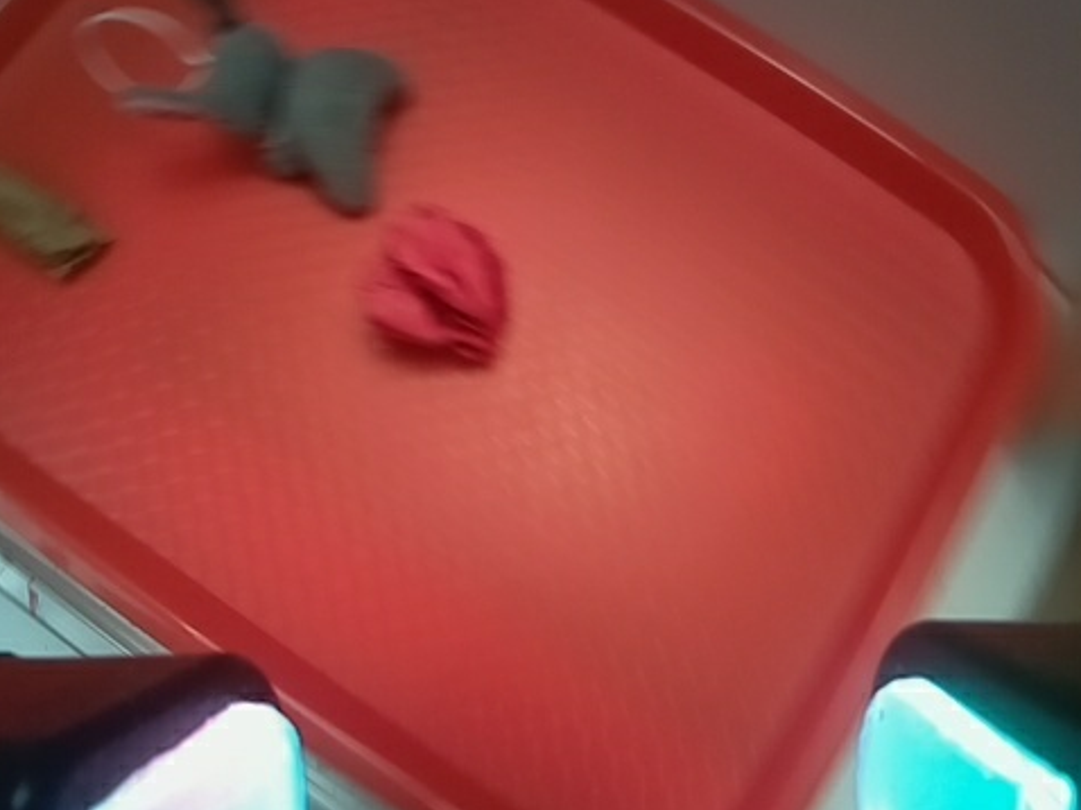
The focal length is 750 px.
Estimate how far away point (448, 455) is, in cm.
27.6
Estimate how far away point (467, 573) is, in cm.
27.0
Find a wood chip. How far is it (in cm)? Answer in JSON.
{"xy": [32, 218], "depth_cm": 27.9}
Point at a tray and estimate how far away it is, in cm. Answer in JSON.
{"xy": [772, 401], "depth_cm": 28.9}
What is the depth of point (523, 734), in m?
0.262
